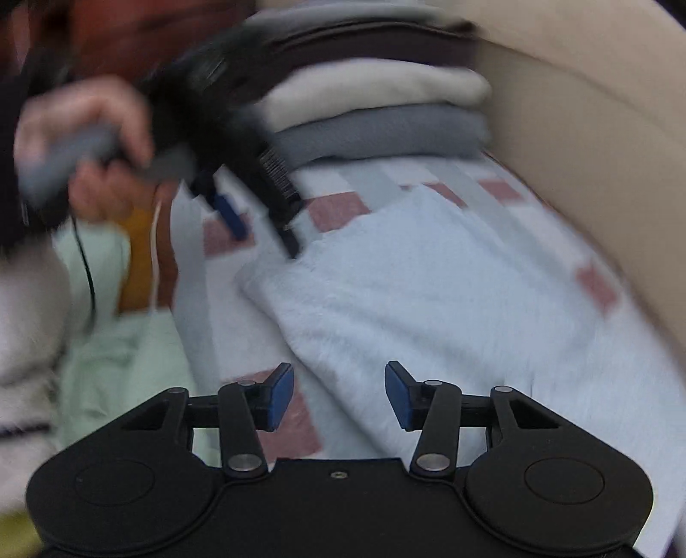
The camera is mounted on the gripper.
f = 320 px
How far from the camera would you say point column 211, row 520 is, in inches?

1.6 inches

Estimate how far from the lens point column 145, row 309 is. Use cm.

24.5 centimeters

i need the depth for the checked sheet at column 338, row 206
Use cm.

35.8 centimeters

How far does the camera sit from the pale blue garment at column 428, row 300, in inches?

10.6 inches

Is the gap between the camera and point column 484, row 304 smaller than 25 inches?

Yes

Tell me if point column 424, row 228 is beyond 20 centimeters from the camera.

Yes

